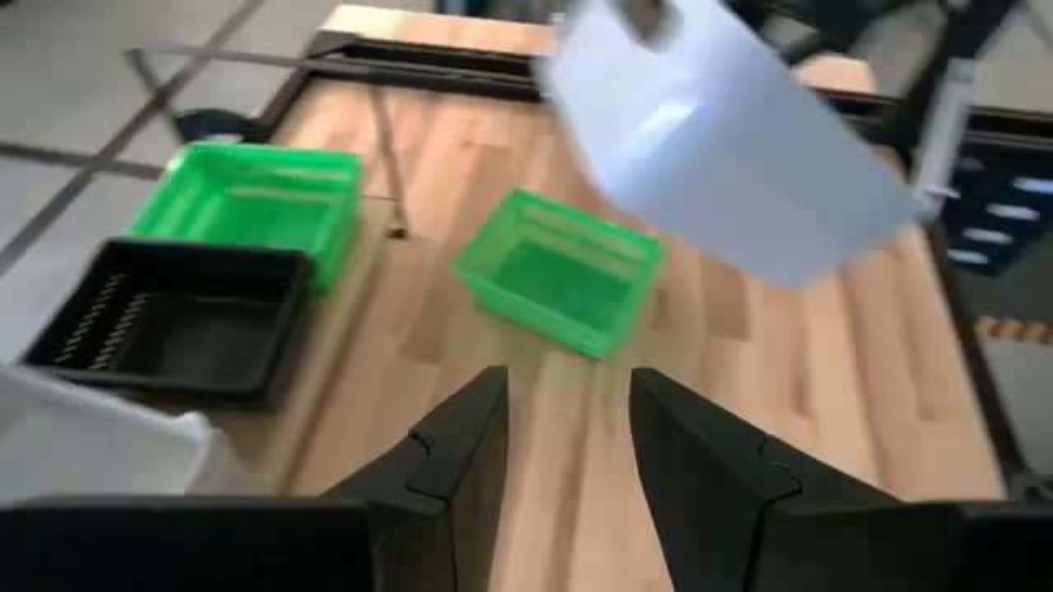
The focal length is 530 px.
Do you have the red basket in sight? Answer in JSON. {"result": false}
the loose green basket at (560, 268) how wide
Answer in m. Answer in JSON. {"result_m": 0.157}
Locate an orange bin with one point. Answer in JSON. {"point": null}
